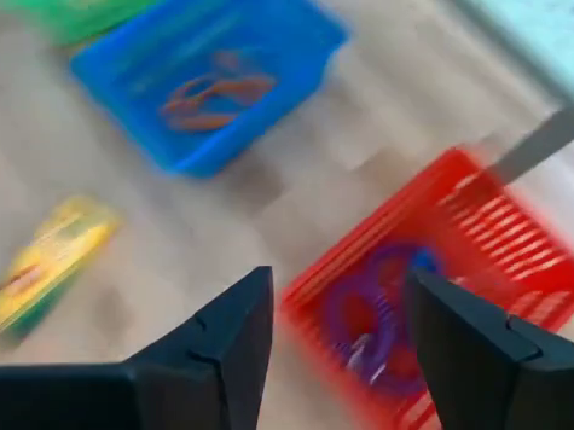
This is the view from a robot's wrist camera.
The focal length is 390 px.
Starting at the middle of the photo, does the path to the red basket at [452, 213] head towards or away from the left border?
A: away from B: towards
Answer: A
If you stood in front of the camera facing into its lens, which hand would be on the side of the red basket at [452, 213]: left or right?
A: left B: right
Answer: A
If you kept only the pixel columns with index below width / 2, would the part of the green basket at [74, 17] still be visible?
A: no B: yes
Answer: B
